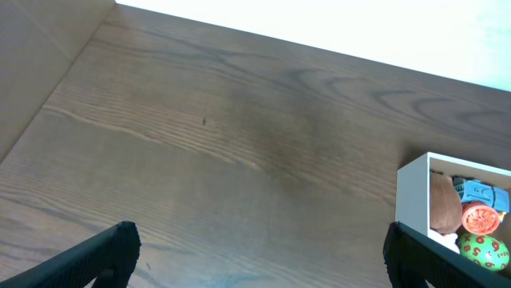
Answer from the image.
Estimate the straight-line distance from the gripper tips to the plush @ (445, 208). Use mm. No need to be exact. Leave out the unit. 449
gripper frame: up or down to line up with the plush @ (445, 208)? down
